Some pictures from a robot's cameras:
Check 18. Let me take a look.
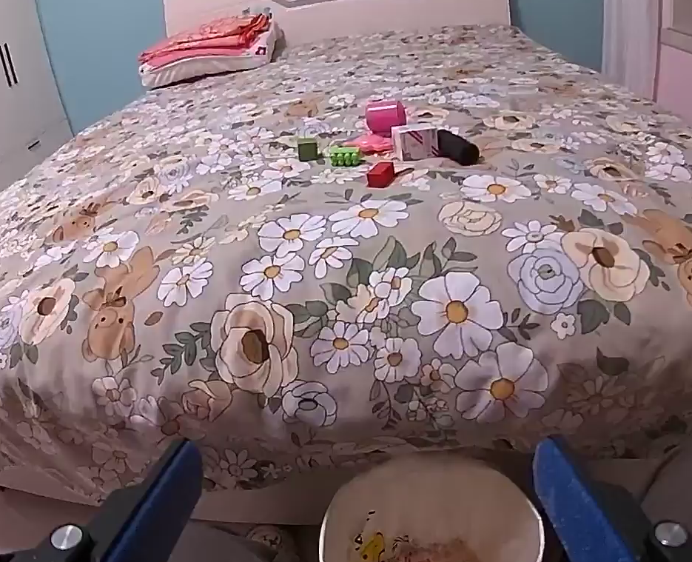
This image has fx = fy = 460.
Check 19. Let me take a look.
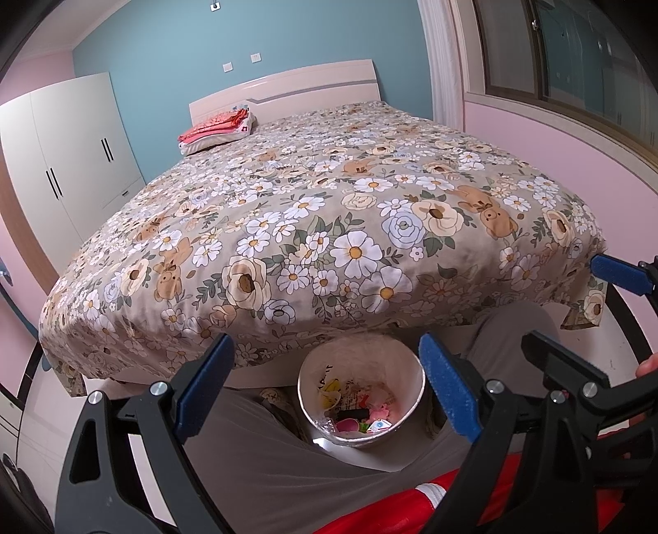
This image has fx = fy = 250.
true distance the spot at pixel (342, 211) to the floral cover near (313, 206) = 6.3 centimetres
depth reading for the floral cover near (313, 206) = 44.9 centimetres
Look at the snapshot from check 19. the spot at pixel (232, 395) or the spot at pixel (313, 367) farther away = The spot at pixel (313, 367)
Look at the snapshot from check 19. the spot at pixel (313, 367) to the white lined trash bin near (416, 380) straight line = 22.4 centimetres
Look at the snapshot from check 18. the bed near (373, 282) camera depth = 40.0 centimetres
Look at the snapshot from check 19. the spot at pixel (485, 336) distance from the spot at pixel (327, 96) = 225.9 centimetres
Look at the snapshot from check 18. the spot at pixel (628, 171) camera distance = 54.0 centimetres
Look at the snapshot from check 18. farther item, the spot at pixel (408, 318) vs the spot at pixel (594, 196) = The spot at pixel (594, 196)
